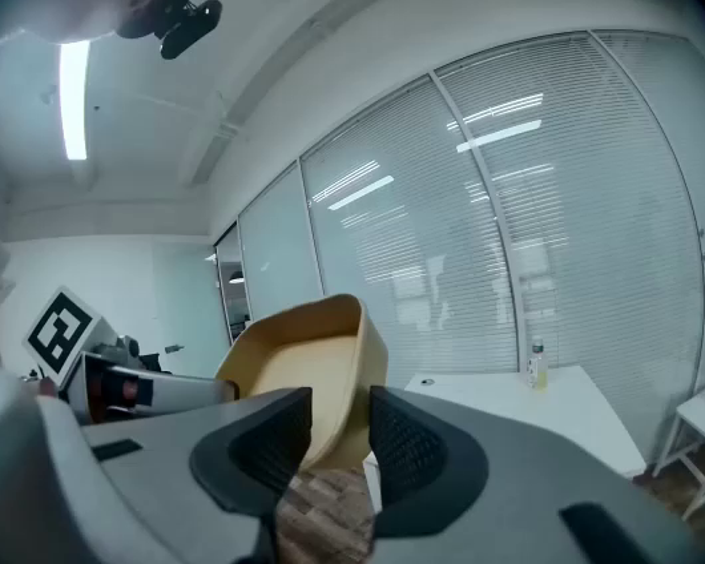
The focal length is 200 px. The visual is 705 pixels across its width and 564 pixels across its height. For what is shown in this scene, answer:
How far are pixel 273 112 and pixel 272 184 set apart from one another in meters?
0.794

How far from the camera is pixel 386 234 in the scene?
3.587 ft

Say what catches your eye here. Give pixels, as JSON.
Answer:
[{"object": "container", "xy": [307, 355]}]

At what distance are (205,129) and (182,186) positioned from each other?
110.9 cm

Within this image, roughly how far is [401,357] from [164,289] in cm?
293.0

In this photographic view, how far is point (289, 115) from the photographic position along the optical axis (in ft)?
4.717

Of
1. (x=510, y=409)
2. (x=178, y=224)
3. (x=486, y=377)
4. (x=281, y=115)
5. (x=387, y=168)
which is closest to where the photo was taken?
(x=510, y=409)

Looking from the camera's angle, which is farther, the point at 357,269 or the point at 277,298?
the point at 277,298

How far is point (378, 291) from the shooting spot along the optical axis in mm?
1143

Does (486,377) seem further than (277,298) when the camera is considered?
No

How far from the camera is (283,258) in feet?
5.192

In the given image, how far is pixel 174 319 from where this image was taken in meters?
2.087

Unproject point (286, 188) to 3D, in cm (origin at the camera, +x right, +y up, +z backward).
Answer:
(-53.0, 76.9, -151.9)

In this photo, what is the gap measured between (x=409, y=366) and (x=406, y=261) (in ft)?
1.915

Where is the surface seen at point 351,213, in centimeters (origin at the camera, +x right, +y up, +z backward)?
(-0.3, 42.1, -120.4)

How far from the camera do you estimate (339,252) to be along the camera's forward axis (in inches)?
50.19

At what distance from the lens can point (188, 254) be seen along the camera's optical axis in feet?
7.560

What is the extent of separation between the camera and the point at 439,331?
95.8cm
